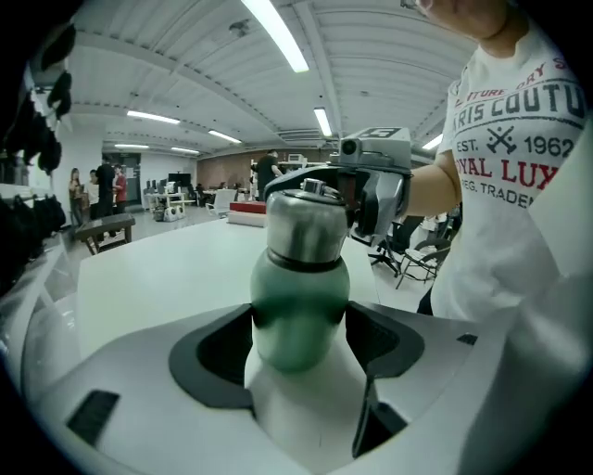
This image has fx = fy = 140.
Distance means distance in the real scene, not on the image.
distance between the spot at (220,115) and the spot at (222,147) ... 234.7 centimeters.
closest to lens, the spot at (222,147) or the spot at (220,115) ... The spot at (220,115).
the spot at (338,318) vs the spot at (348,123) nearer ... The spot at (338,318).
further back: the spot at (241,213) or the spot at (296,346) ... The spot at (241,213).
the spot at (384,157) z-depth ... 12.1 centimeters.
